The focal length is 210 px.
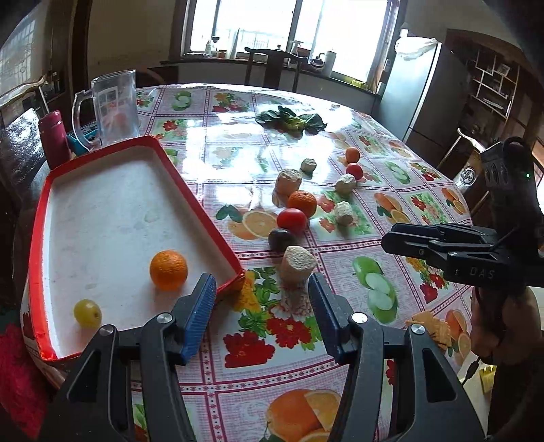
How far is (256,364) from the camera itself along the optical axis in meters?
0.138

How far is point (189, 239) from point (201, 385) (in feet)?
0.461

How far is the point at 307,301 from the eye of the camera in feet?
0.607

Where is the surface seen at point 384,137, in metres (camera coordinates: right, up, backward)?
(0.395, 0.274, -0.549)

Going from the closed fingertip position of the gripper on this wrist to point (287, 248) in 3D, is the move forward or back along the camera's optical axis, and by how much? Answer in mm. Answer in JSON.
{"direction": "forward", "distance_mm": 77}

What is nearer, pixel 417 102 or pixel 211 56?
pixel 417 102

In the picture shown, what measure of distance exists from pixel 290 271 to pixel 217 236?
0.073 m

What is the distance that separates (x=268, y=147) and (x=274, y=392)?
376mm

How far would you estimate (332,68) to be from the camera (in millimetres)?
1344

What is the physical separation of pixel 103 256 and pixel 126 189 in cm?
10.9

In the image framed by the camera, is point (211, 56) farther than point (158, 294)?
Yes

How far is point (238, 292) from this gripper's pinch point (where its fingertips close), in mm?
61

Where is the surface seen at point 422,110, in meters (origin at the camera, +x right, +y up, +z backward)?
(1.159, 0.816, -1.013)

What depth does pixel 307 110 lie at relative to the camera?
53.3 cm

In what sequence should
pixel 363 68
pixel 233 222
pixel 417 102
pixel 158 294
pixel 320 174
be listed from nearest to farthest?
pixel 158 294 → pixel 233 222 → pixel 320 174 → pixel 417 102 → pixel 363 68

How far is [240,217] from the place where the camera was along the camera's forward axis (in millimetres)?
245

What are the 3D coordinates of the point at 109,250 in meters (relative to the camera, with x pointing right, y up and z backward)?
(-0.161, -0.029, -0.177)

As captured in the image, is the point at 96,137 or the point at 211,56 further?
the point at 211,56

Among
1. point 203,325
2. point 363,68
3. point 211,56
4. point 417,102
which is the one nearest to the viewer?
point 203,325

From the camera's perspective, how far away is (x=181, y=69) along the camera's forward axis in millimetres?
1210

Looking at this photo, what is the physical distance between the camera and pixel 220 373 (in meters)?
0.128

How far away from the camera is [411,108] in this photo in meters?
1.102

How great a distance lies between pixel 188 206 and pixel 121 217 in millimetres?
87

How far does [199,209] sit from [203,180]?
3.55 inches

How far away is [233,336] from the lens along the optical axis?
0.499 ft

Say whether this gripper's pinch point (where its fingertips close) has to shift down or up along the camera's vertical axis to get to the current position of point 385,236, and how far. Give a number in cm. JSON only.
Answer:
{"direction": "up", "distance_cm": 2.4}

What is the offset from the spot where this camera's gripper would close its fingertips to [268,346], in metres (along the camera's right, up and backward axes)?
(0.006, -0.066, -0.020)
